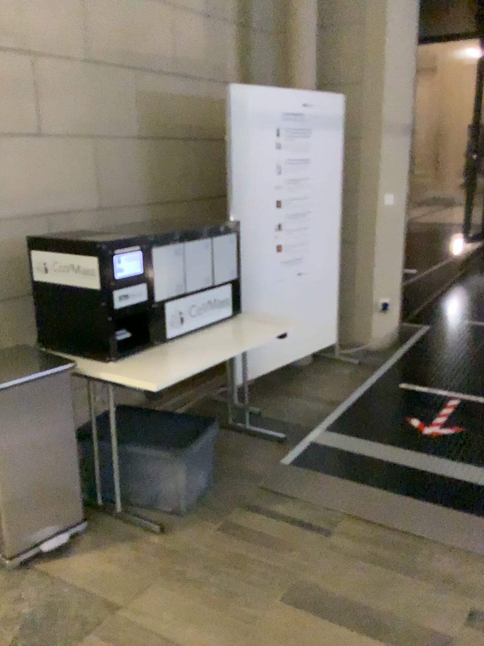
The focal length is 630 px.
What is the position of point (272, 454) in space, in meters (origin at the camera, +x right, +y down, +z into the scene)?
(0.16, 0.71, 3.40)

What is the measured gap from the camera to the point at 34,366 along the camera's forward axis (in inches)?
124

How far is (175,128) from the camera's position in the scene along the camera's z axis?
420 cm

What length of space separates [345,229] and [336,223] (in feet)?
0.60

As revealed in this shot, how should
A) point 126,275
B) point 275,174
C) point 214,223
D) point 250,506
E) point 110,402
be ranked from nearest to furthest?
point 126,275
point 250,506
point 110,402
point 275,174
point 214,223

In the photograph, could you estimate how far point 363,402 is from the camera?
12.8 feet

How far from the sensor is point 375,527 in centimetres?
271

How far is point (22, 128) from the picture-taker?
3174 millimetres

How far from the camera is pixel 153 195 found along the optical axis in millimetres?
4086

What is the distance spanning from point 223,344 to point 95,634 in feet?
4.42

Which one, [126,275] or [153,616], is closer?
[153,616]

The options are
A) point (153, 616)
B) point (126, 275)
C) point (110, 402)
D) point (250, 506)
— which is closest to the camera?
point (153, 616)

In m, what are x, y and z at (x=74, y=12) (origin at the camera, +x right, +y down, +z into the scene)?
(-0.88, -1.62, 3.36)

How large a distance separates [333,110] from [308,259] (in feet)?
3.37

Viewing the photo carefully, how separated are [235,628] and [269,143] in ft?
9.25

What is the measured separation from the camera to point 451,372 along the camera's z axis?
4.28 meters

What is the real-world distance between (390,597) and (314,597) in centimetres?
27

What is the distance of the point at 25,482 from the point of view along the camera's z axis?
251cm

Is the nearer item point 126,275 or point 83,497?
point 126,275

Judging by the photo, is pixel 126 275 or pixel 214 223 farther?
pixel 214 223

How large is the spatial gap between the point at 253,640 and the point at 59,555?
3.04 ft

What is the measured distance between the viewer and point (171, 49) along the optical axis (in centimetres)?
408

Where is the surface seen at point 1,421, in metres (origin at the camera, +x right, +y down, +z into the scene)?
(-0.90, 0.37, 2.38)
